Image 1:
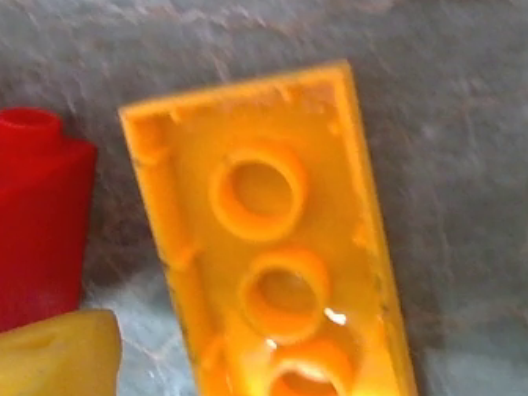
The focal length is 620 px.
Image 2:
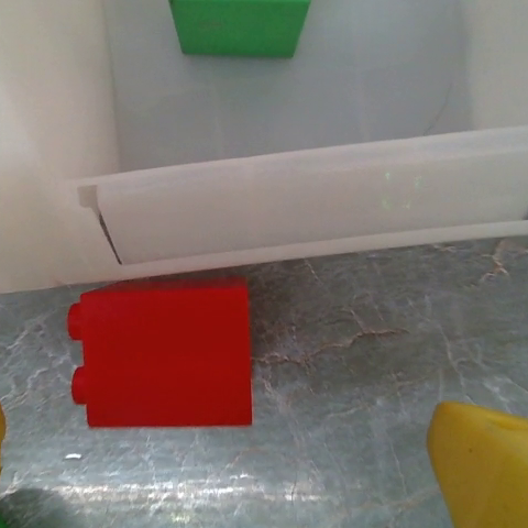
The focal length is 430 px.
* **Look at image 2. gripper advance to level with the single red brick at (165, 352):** 9 millimeters
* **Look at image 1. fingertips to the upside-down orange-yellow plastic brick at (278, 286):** left: 9 millimeters, up: 9 millimeters, forward: 2 millimeters
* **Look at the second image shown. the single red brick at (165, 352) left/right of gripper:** left
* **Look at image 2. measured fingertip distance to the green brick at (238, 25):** 95 millimeters
